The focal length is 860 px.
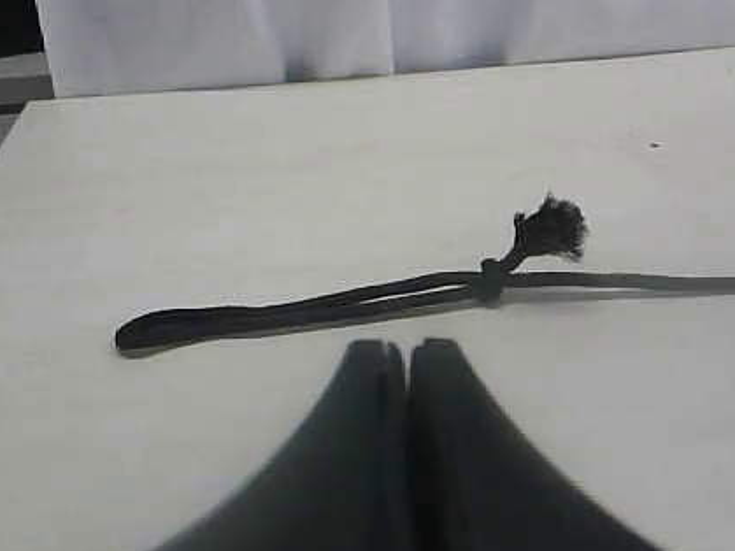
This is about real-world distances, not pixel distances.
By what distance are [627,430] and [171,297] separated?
0.780ft

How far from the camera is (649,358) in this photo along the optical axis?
39.4cm

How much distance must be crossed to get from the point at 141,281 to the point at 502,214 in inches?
8.09

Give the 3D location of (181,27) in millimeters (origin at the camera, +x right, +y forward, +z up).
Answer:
(-139, 644, 186)

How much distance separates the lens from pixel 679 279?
438 mm

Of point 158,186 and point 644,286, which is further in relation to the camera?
point 158,186

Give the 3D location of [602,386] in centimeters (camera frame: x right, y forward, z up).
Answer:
(10.4, 38.2, -4.9)

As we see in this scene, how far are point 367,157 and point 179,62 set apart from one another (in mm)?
190

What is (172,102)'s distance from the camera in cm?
65.7

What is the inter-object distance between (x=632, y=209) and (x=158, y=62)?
0.376 m

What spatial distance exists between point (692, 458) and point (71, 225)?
14.45 inches

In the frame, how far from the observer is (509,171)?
543 mm

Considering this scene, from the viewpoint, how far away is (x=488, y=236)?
0.483 metres

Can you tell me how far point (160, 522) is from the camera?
0.344 metres

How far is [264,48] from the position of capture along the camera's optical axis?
658 millimetres

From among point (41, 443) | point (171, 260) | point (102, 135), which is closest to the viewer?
point (41, 443)

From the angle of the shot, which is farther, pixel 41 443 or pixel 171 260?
pixel 171 260

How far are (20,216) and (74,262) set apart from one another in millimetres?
70

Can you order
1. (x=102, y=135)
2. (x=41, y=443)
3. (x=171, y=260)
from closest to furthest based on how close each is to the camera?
(x=41, y=443), (x=171, y=260), (x=102, y=135)

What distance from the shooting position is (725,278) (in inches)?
17.20

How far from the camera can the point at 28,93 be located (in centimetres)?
70.5

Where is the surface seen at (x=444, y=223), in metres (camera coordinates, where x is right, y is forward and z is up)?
(0.045, 0.497, 0.030)

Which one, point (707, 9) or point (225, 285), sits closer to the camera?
point (225, 285)
